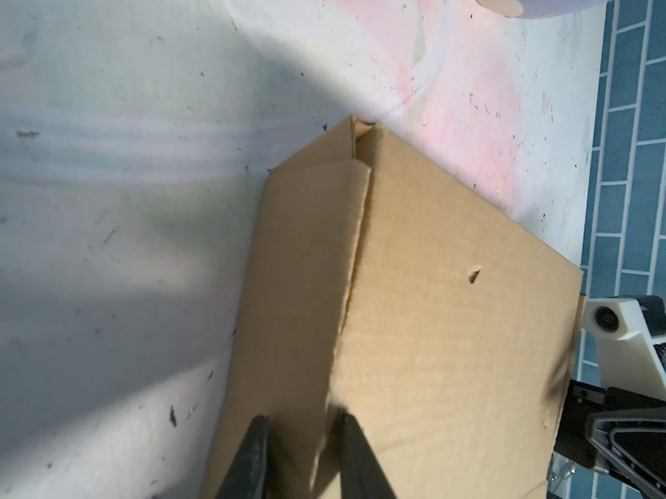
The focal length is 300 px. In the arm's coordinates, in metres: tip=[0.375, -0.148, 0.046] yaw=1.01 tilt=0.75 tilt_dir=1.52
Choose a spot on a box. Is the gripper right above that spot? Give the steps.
Box: at (407, 318)
Where the gripper would land: (302, 419)
Error right in the image: about 0.036 m
Error up in the image: about 0.025 m
Image right, in the arm's axes = (cos(yaw), sin(yaw)) = (cos(1.01), sin(1.01)) = (0.532, 0.847)
Image up, in the arm's axes = (-sin(yaw), cos(yaw)) = (-0.847, 0.532)
Move = error right * image right + error up * image up = 0.036 * (0.532, 0.847) + 0.025 * (-0.847, 0.532) = (-0.002, 0.044) m
Goal = tip + move = (0.375, -0.148) + (-0.002, 0.044) = (0.373, -0.104) m
Distance to move = sqrt((-0.002)^2 + 0.044^2) = 0.044 m
Lined up (within 0.02 m)? 0.044 >= 0.02, so no
